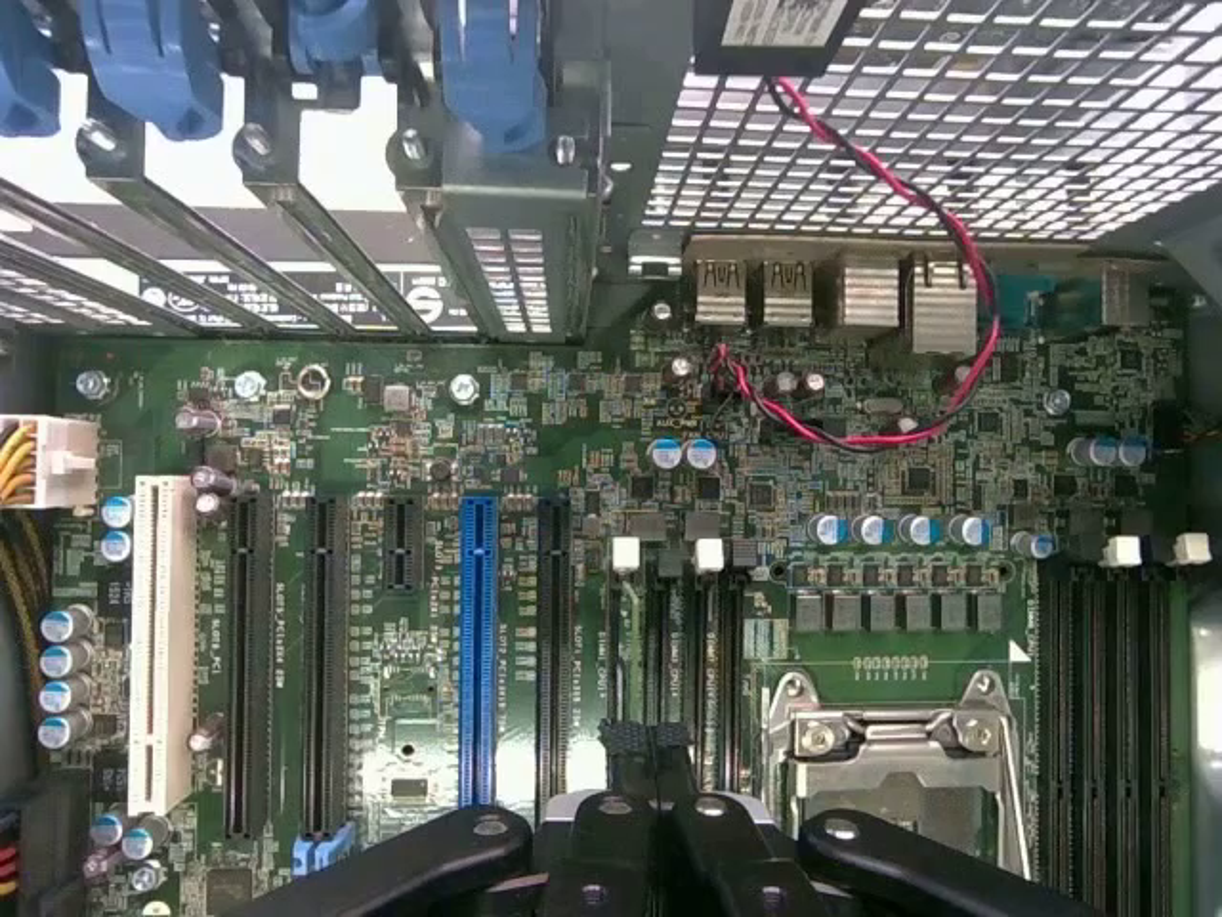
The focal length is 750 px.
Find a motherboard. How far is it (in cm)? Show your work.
Position in the image: (464, 554)
Opposite edges: (89, 618), (1185, 596)
Span in pixels = √((1185 - 89)² + (618 - 596)²) = 1096 px
Actual span ≈ 31.1 cm
Distance from the camera = focal length × actual span / span in pixels = 750 × 31.1 / 1096 = 21.3 cm
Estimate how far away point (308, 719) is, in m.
0.202
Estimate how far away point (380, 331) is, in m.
0.201
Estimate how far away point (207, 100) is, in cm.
9.3
